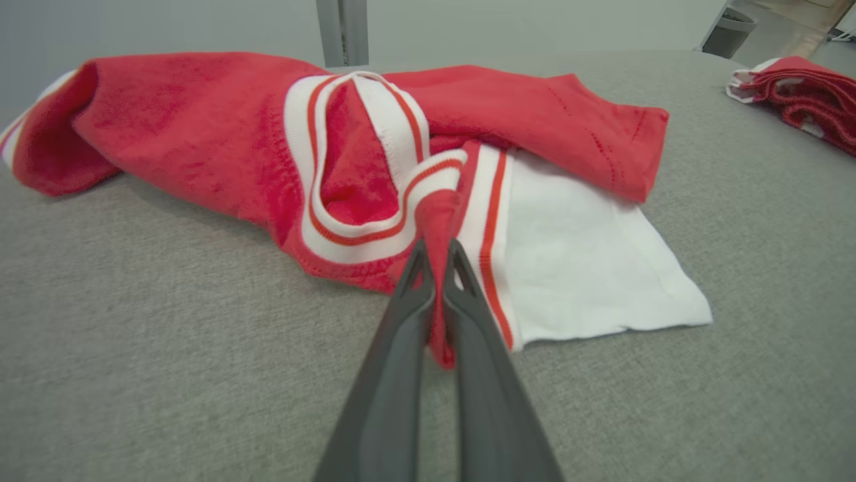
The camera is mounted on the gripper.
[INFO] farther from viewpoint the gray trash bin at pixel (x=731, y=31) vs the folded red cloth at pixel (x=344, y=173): The gray trash bin
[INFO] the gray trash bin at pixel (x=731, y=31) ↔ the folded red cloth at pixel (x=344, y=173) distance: 126.7 centimetres
